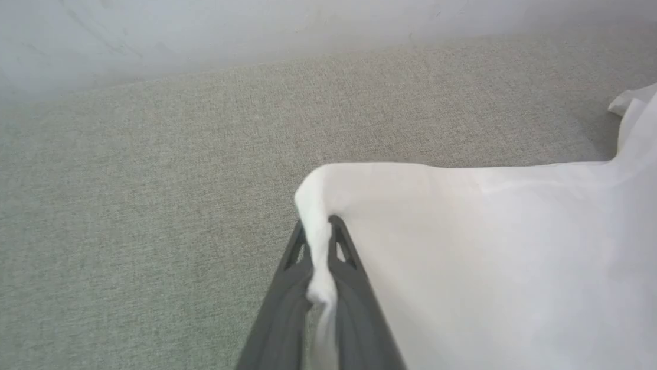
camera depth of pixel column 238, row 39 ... 32 cm
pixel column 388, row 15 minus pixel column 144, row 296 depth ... 18 cm
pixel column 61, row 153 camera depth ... 18 cm
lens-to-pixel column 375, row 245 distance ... 15 cm
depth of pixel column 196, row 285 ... 15 cm
